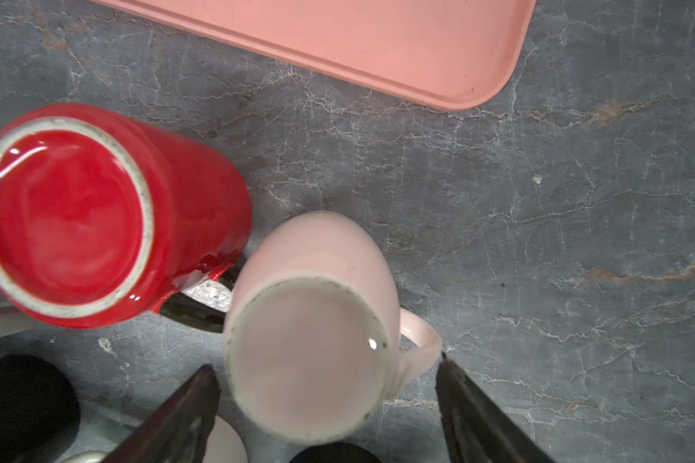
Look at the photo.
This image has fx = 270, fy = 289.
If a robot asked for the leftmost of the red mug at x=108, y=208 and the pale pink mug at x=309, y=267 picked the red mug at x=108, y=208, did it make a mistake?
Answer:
no
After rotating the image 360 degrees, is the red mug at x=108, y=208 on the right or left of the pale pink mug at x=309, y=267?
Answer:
left
